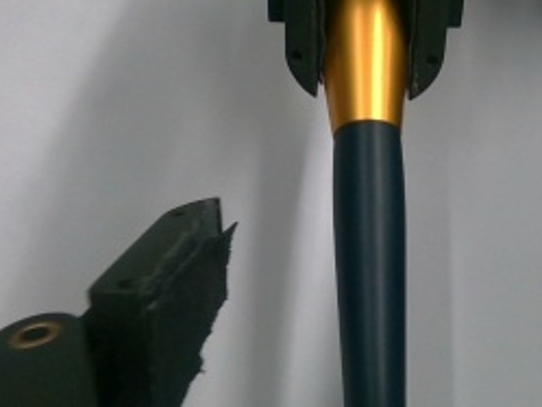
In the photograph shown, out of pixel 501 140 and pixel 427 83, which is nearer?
pixel 427 83

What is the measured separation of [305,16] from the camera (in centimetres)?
11.8

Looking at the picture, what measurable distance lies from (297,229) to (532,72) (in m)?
0.154

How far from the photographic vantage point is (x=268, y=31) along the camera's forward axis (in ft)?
0.810

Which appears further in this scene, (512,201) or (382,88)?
(512,201)

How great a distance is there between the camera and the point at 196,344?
0.084 meters

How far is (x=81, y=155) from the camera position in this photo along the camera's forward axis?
0.212 m

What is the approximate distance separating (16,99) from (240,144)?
0.102 meters

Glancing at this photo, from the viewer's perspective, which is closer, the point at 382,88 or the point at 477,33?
the point at 382,88

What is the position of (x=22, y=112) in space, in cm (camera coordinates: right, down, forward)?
(-10.7, -4.0, 22.5)

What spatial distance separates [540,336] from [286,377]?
0.096 m

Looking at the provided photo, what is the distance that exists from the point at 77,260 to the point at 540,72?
9.27 inches

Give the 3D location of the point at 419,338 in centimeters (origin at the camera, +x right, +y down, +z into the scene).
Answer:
(5.4, 5.0, 16.7)

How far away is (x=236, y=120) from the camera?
219 mm

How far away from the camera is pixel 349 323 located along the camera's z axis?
0.100 m

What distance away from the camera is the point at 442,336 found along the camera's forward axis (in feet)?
0.549

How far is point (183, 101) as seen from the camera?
225 mm

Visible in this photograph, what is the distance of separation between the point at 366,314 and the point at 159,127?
0.148 metres

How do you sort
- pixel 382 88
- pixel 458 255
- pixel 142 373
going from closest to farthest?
pixel 142 373
pixel 382 88
pixel 458 255

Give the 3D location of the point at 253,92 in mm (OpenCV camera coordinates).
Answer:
(-7, -52, 227)

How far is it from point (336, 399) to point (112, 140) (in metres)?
0.141

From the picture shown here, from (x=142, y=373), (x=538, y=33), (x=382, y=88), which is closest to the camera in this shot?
(x=142, y=373)

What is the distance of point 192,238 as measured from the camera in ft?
0.275
